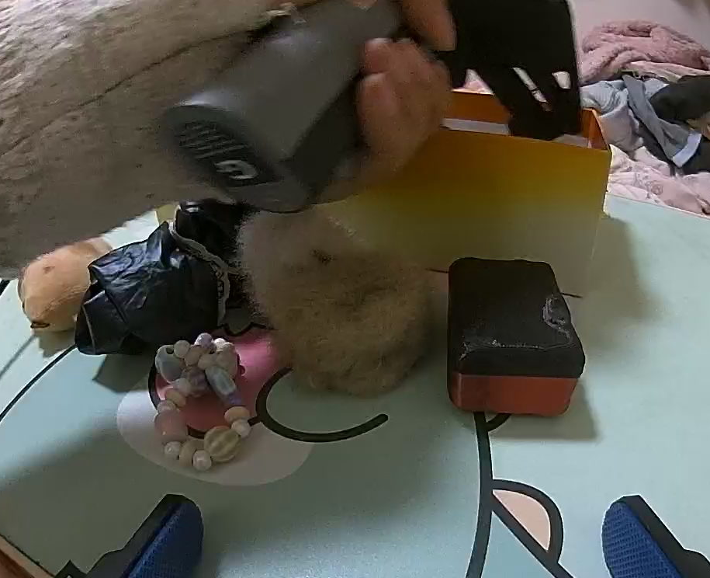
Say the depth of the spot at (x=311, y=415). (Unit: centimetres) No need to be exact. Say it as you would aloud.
fourteen centimetres
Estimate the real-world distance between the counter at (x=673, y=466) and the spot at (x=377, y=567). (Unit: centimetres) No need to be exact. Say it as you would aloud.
nine centimetres
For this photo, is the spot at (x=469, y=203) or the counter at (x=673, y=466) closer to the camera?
the counter at (x=673, y=466)
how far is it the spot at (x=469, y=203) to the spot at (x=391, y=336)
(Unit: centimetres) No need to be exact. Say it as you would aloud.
eight centimetres
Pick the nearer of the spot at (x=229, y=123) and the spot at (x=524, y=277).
the spot at (x=229, y=123)
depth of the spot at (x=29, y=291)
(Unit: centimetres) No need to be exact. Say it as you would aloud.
nineteen centimetres
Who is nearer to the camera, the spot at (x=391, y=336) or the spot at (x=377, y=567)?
the spot at (x=377, y=567)
